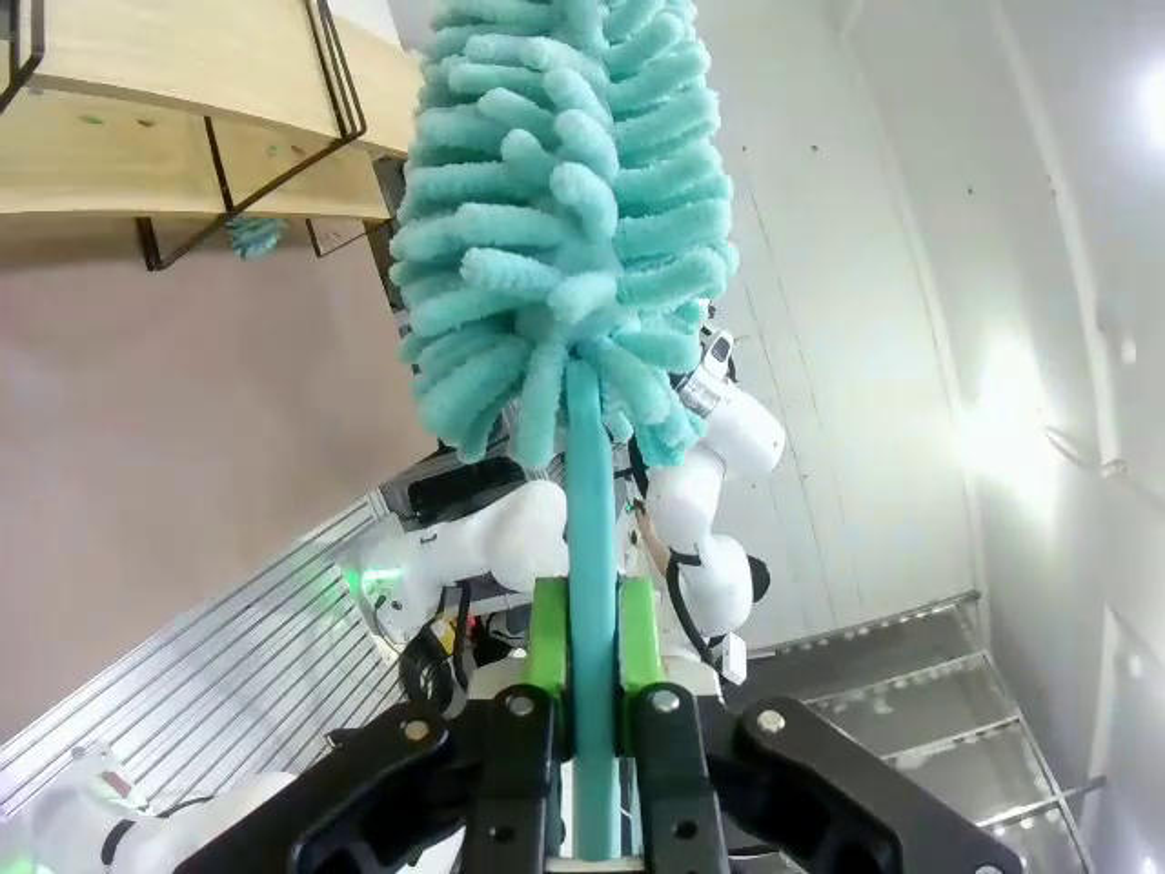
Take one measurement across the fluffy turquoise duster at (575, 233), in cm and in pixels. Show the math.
Actual size ≈ 6.4 cm
Opposite edges: (397, 233), (725, 233)
Apparent size = 725 - 397 = 328 px
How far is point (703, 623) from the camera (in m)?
1.029
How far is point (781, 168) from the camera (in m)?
3.253
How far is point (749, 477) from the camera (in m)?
0.869
